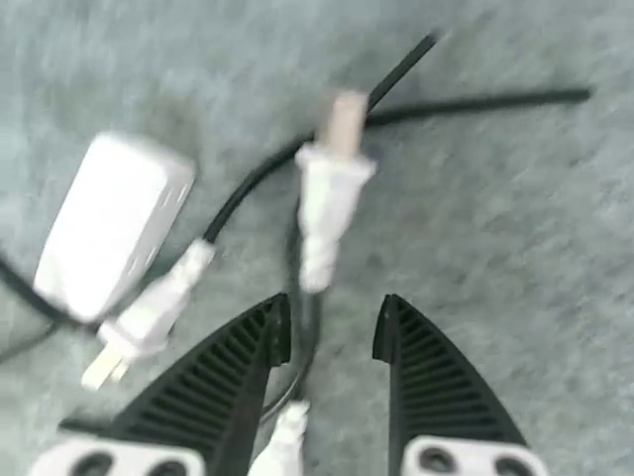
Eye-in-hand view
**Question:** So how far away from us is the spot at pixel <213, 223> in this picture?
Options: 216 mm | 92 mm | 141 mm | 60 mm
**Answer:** 141 mm

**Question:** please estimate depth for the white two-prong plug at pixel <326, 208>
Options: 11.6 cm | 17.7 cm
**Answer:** 11.6 cm

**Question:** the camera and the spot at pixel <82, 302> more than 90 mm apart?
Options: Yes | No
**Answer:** Yes

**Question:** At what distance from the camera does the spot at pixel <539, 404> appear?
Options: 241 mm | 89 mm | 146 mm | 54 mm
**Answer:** 146 mm

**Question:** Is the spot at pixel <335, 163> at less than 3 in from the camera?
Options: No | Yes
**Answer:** No

